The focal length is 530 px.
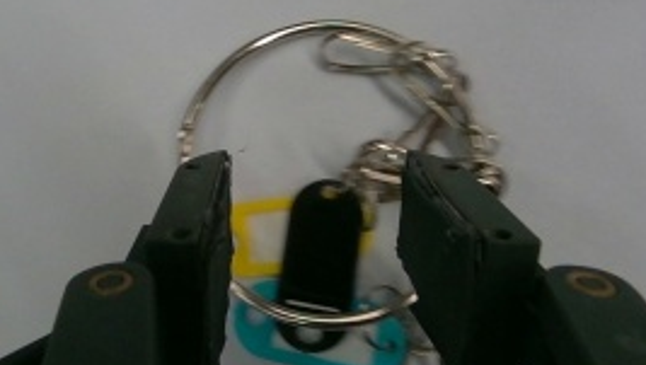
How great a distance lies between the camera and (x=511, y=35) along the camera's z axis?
0.540 feet

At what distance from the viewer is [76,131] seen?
0.161 metres

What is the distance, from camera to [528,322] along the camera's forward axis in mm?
76

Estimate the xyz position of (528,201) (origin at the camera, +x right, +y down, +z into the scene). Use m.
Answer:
(0.059, 0.005, 0.160)

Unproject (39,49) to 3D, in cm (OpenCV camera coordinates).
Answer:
(-9.3, -4.4, 16.3)

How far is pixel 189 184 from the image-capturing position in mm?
88

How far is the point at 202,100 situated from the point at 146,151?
24 millimetres

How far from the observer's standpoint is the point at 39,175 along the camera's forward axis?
159mm

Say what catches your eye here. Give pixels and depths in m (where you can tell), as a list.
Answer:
- black tag (318, 245): 0.150 m
- yellow tag (252, 233): 0.155 m
- short chain (436, 93)
- teal tag (332, 358): 0.151 m
- key ring (245, 80)

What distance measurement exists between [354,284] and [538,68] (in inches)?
3.36

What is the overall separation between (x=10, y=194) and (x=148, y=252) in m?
0.114

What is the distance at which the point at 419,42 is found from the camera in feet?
0.536

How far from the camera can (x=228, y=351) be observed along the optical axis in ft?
0.508

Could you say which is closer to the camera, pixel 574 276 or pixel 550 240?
pixel 574 276

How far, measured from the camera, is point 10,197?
15.9cm

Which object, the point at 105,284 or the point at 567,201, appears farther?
the point at 567,201

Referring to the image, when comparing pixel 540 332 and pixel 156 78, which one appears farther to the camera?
pixel 156 78

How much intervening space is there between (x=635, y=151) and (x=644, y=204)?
0.016 m
